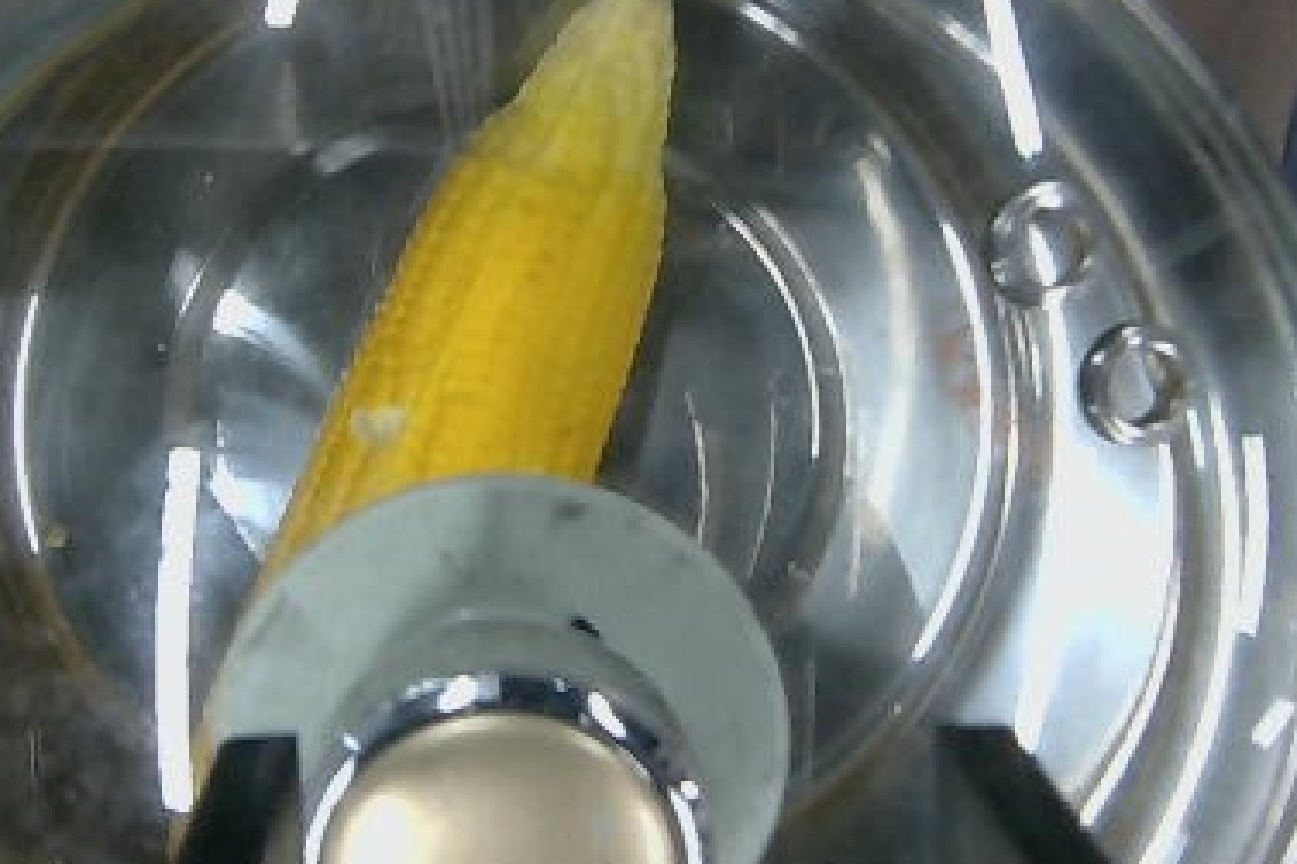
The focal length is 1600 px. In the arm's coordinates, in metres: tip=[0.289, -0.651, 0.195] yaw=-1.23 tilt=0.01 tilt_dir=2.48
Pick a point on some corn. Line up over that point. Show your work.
Corn: pixel (493, 363)
Where the gripper would land: (611, 792)
Offset right in the picture ≈ -0.013 m
Offset up in the picture ≈ 0.024 m
Picture right, in the arm's axes = (cos(yaw), sin(yaw)) = (cos(-1.23), sin(-1.23)) = (0.334, -0.942)
Picture up, in the arm's axes = (-sin(yaw), cos(yaw)) = (0.942, 0.334)
Move = offset right × picture right + offset up × picture up = -0.013 × (0.334, -0.942) + 0.024 × (0.942, 0.334) = (0.018, 0.020) m
Target = tip + move = (0.289, -0.651) + (0.018, 0.020) = (0.307, -0.631) m
Length of the move = √(0.018² + 0.020²) = 0.027 m
Already lined up (within 0.02 m)? 0.027 ≥ 0.02, so no
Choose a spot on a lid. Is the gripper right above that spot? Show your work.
Lid: pixel (995, 390)
Where the gripper would land: (611, 792)
Offset right in the picture ≈ 0.077 m
Offset up in the picture ≈ 0.011 m
Picture right, in the arm's axes = (cos(yaw), sin(yaw)) = (cos(-1.23), sin(-1.23)) = (0.334, -0.942)
Picture up, in the arm's axes = (-sin(yaw), cos(yaw)) = (0.942, 0.334)
Move = offset right × picture right + offset up × picture up = 0.077 × (0.334, -0.942) + 0.011 × (0.942, 0.334) = (0.036, -0.069) m
Target = tip + move = (0.289, -0.651) + (0.036, -0.069) = (0.325, -0.720) m
Length of the move = √(0.036² + (-0.069)²) = 0.078 m
Lined up (within 0.02 m)? 0.078 ≥ 0.02, so no
